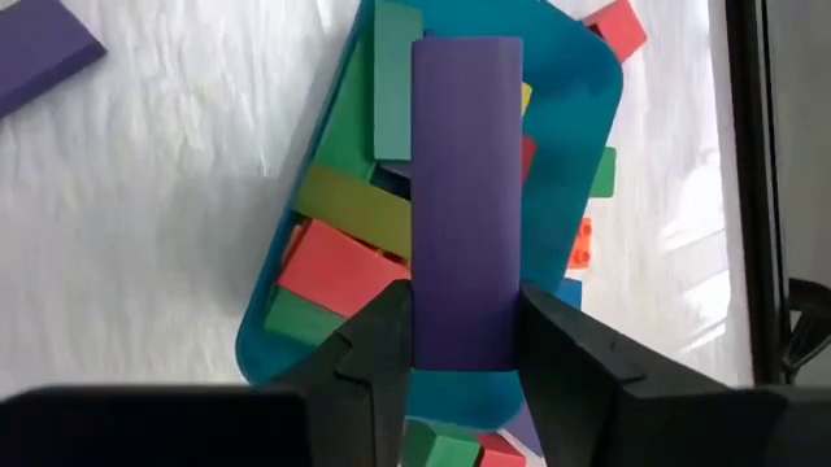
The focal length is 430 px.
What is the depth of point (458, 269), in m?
0.094
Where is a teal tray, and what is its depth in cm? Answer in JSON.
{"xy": [275, 354], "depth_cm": 16.6}
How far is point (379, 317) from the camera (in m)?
0.083
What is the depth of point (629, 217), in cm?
29.9
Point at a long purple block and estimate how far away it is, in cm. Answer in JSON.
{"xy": [464, 169], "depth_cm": 9.2}
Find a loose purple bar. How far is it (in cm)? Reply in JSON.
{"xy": [38, 59], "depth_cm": 15.9}
